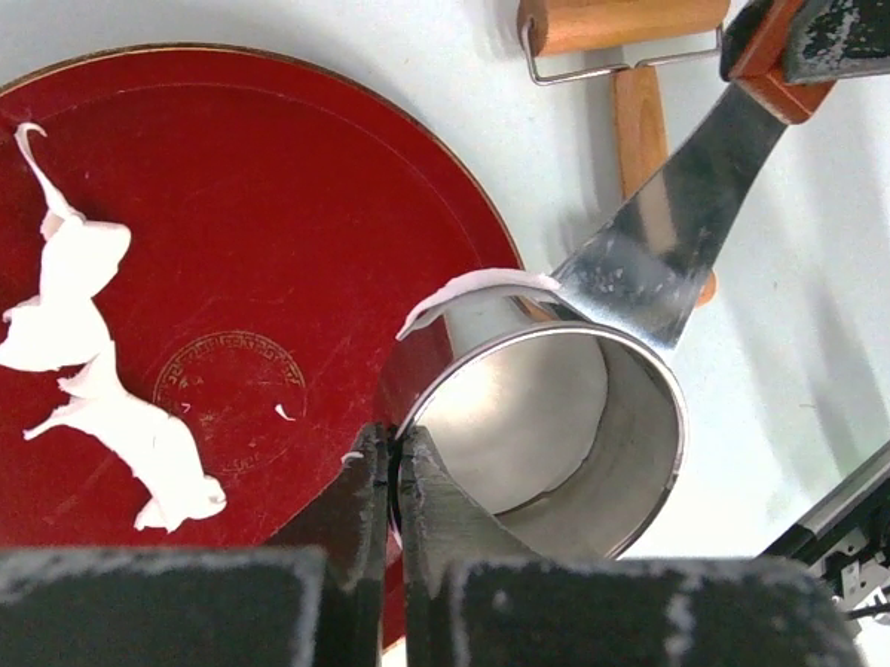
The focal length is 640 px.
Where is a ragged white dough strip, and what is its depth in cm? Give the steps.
Position in the image: (149, 438)
Edge pixels: (60, 380), (185, 520)
Size in pixels = √((185 - 60)² + (520 - 380)²) = 188 px
Real size ≈ 8.3 cm
Depth = focal length · real size / size in pixels = 640 · 8.3 / 188 = 28.3 cm
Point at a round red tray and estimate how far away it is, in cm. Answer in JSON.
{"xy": [306, 214], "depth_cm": 29.3}
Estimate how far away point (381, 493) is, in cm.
10.2
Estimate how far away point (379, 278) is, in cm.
31.1
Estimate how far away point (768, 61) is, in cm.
15.0
